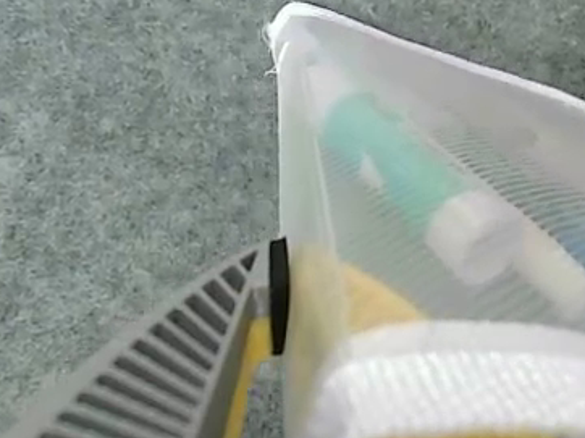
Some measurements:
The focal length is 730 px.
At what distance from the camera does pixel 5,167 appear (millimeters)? 258 millimeters.
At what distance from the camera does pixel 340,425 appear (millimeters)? 94 millimeters.
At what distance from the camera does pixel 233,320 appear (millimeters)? 113 millimeters.
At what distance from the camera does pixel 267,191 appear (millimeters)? 272 millimeters.
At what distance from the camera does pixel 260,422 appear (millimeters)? 281 millimeters.
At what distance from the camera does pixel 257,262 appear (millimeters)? 137 millimeters.
